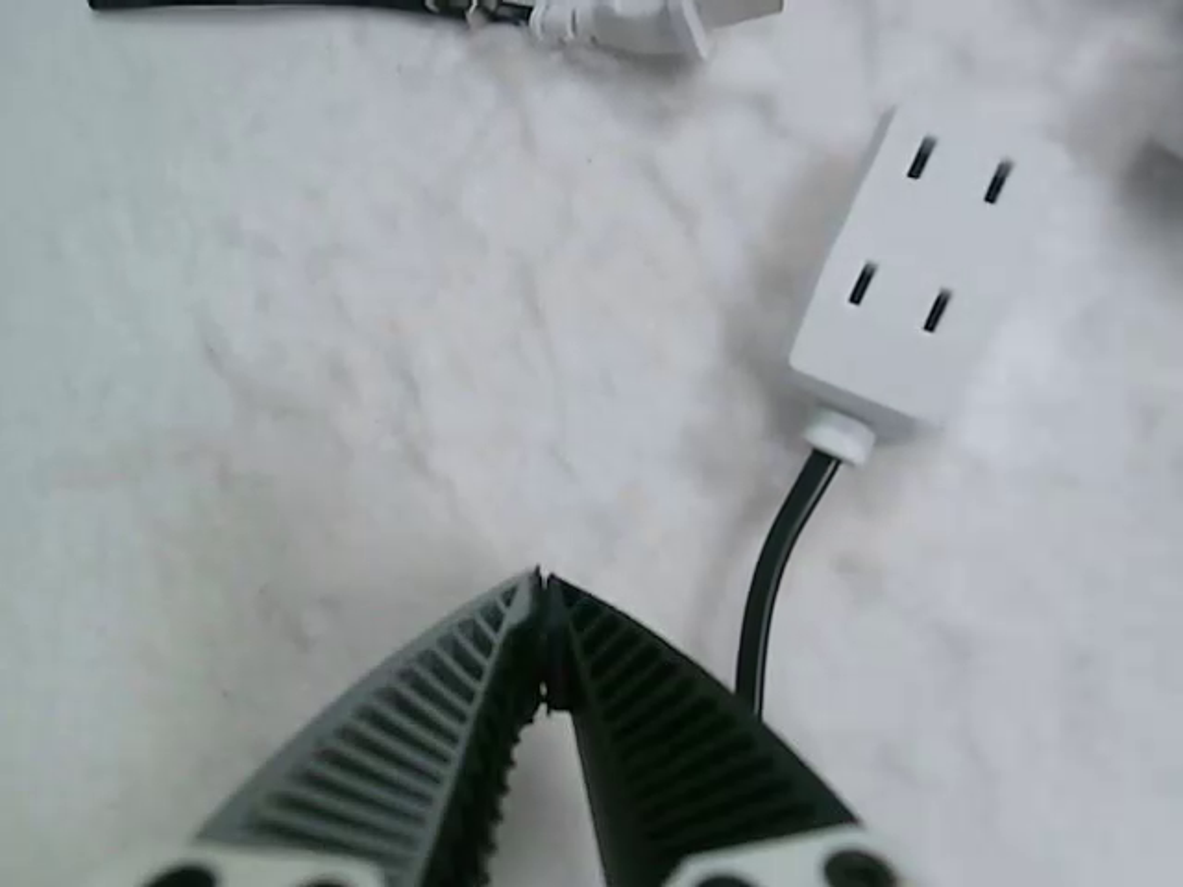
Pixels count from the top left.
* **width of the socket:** 2.5 cm
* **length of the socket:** 4.6 cm
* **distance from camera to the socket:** 12.1 cm
